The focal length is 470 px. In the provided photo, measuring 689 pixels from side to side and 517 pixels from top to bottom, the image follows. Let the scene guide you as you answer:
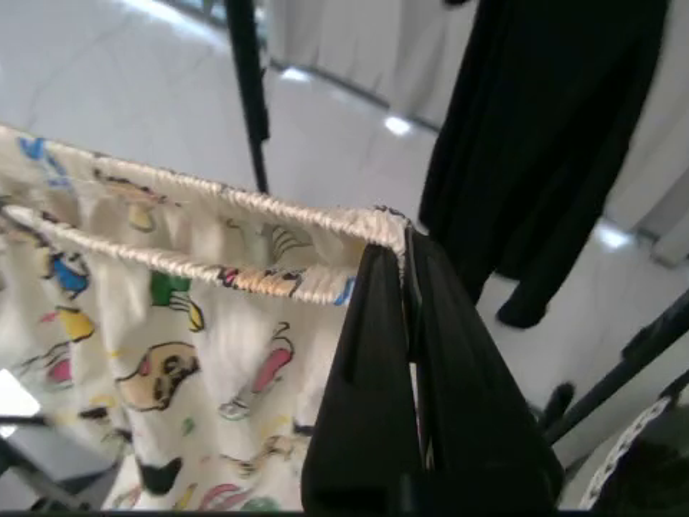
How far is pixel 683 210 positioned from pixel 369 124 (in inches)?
38.05

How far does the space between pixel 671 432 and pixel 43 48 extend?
2.27m

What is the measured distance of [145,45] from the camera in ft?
6.00

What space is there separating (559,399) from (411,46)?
107.2cm

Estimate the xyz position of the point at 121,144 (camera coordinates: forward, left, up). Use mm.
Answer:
(1492, 706, 362)

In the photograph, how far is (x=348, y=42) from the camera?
157.1cm

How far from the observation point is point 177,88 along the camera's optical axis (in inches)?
66.46

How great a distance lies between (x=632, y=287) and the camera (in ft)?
4.01

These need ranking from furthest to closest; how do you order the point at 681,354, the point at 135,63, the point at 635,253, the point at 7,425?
the point at 135,63 > the point at 635,253 > the point at 681,354 > the point at 7,425

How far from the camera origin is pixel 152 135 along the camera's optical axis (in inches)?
60.30

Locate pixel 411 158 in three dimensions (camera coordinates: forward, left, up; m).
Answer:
(1.500, -0.217, 0.324)

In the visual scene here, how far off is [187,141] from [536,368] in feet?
4.06

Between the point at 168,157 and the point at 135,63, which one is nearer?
the point at 168,157

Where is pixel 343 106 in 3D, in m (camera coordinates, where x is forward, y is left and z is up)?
(1.645, 0.001, 0.536)

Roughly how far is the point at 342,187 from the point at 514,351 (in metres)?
0.68

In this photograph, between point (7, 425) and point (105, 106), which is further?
point (105, 106)

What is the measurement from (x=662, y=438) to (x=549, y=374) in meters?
0.28

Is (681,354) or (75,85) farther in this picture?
(75,85)

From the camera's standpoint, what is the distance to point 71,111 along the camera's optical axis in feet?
5.18

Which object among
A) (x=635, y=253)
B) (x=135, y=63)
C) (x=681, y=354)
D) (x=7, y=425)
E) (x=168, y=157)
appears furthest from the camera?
(x=135, y=63)

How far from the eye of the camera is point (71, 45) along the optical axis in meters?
1.81

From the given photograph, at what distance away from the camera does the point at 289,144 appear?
153.5 centimetres

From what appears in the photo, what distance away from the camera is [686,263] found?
125.7 cm
